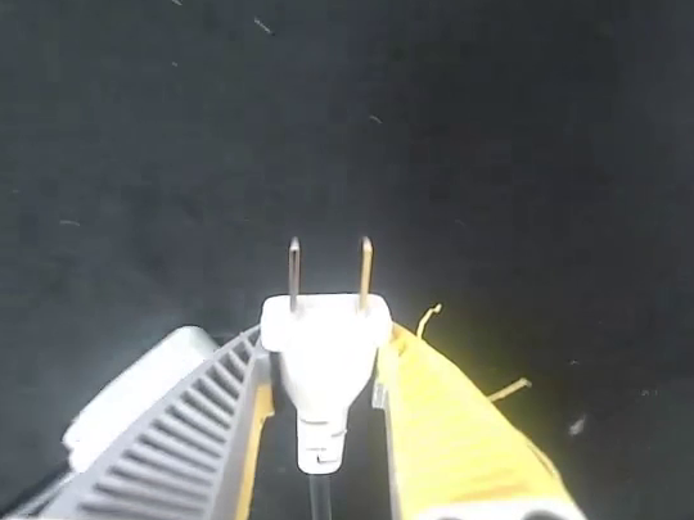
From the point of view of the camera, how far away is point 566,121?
0.668 feet

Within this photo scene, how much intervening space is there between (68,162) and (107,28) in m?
0.044

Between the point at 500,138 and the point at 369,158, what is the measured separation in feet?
0.152

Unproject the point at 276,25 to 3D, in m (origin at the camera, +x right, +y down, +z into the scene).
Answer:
(-0.023, -0.076, 0.190)

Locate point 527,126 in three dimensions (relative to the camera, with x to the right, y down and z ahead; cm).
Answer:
(6.3, -4.6, 20.3)

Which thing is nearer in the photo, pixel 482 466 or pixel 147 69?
pixel 482 466

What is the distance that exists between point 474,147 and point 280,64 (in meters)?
0.071

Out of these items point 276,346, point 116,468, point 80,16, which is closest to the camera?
point 116,468

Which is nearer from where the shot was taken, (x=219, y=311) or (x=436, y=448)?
(x=436, y=448)

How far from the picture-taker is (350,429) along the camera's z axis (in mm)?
216

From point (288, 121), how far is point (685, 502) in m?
0.215

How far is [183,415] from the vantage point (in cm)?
9.5

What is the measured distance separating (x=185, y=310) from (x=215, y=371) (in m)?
0.100

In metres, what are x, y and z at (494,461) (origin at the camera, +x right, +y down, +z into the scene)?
(0.022, 0.030, 0.088)

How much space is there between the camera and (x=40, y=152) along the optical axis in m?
0.191

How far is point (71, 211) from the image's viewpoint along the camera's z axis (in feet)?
0.639

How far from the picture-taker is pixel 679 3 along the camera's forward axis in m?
0.199

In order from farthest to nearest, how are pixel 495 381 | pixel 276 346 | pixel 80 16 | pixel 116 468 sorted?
pixel 495 381
pixel 80 16
pixel 276 346
pixel 116 468

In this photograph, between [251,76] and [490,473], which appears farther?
[251,76]

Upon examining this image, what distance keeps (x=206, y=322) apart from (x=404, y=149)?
0.092 metres

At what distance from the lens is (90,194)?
194 mm

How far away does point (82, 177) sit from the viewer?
0.193 metres

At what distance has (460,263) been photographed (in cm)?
21.0
